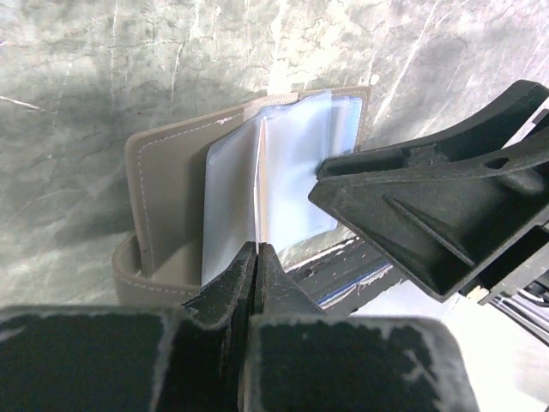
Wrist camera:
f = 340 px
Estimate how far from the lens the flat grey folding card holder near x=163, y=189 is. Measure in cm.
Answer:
13.1
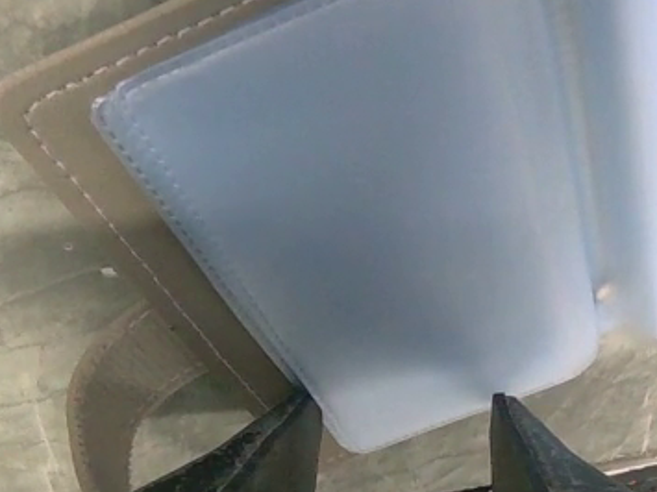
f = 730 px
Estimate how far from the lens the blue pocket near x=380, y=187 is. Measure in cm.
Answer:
11.7
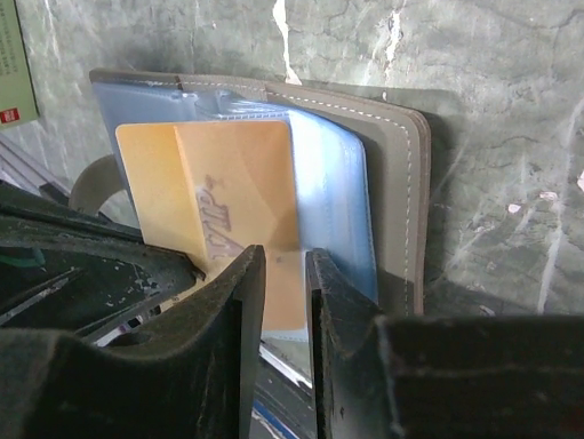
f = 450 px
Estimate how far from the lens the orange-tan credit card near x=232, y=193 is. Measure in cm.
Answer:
14.4
